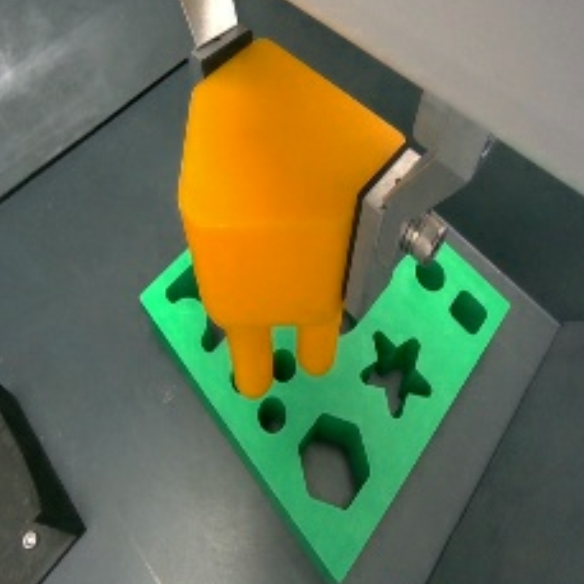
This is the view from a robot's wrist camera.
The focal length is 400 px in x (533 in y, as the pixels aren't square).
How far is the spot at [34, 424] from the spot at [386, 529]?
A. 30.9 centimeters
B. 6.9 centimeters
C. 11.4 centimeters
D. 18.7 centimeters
A
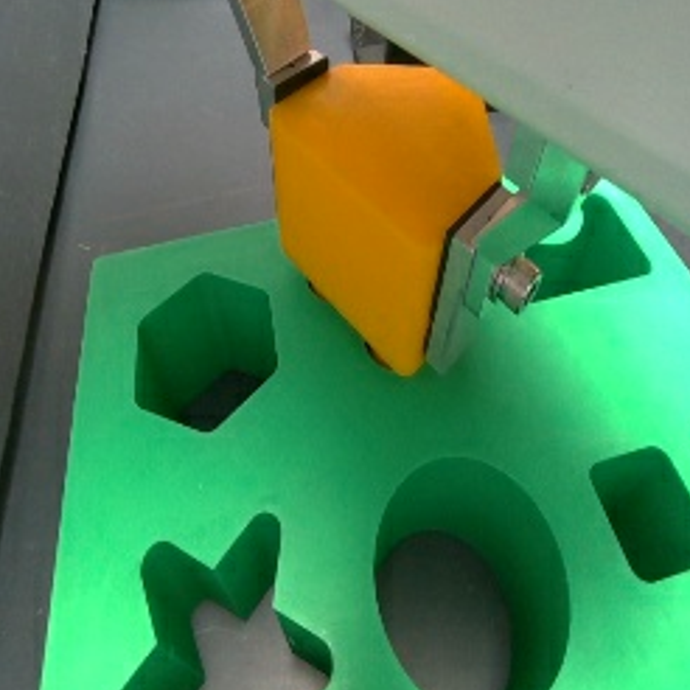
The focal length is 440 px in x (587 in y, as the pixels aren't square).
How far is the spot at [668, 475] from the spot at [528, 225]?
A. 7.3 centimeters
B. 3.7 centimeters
A
